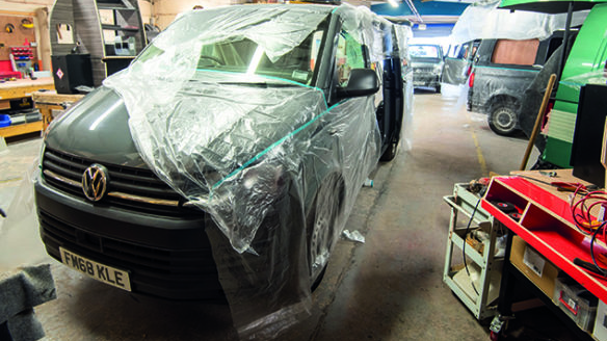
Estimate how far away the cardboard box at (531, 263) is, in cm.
149.9
